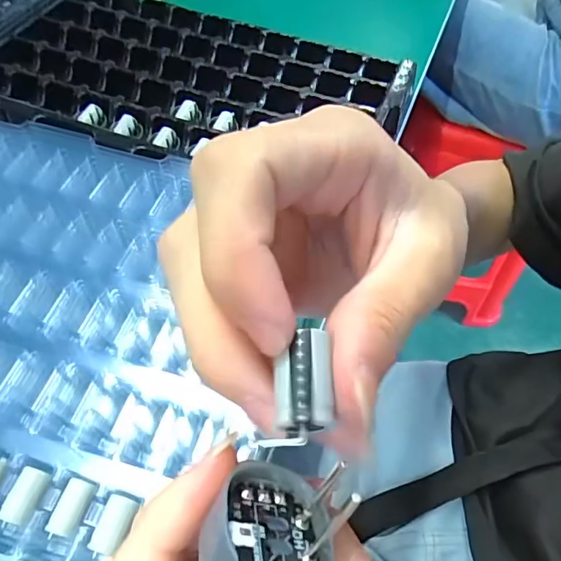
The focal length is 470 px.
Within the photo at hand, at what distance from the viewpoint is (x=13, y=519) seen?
18.5 centimetres

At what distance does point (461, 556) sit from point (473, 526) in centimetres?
2.9

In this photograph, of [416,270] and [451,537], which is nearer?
[416,270]

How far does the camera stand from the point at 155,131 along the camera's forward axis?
373mm

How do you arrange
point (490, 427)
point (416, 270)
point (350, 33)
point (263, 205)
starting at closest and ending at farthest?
point (263, 205)
point (416, 270)
point (490, 427)
point (350, 33)

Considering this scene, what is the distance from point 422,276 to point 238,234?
0.055 meters

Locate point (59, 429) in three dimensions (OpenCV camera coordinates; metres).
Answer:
(-0.104, 0.071, 0.222)

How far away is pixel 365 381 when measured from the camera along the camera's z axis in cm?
9.7

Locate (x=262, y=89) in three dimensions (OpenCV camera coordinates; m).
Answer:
(-0.015, -0.160, 0.396)

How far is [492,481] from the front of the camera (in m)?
0.322

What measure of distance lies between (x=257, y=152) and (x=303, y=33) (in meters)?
0.878

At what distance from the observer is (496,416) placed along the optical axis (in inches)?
14.48

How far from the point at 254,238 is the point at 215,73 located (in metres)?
0.359

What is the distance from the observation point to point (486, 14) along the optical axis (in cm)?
70.0

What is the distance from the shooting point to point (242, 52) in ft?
1.409

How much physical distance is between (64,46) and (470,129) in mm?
624

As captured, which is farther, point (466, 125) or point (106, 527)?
point (466, 125)

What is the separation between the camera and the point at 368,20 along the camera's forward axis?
0.855 m

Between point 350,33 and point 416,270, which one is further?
point 350,33

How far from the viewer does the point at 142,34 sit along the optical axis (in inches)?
17.78

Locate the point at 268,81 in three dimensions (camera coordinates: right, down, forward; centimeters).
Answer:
(-1.0, -16.8, 39.8)

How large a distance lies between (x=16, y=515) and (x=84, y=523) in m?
0.026

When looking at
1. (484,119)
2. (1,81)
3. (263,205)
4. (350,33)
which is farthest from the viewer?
(350,33)
